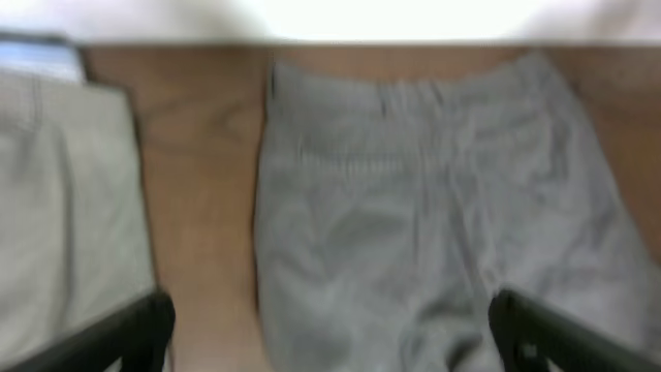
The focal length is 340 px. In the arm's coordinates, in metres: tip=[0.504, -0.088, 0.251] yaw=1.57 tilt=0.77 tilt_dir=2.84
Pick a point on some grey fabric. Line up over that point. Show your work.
Grey fabric: at (439, 199)
Going straight down, the gripper lands at: (261, 286)
Offset right in the picture ≈ 0.210 m
Offset up in the picture ≈ 0.104 m
Picture right, in the arm's axes = (cos(yaw), sin(yaw)) = (cos(1.57), sin(1.57)) = (0.001, 1.000)
Picture up, in the arm's axes = (-sin(yaw), cos(yaw)) = (-1.000, 0.001)
Move = offset right · picture right + offset up · picture up = 0.210 · (0.001, 1.000) + 0.104 · (-1.000, 0.001) = (-0.104, 0.210) m
Goal = tip + move = (0.504, -0.088) + (-0.104, 0.210) = (0.400, 0.122) m
Length of the move = √((-0.104)² + 0.210²) = 0.234 m
Lined up before the move (within 0.02 m)? 0.234 ≥ 0.02, so no
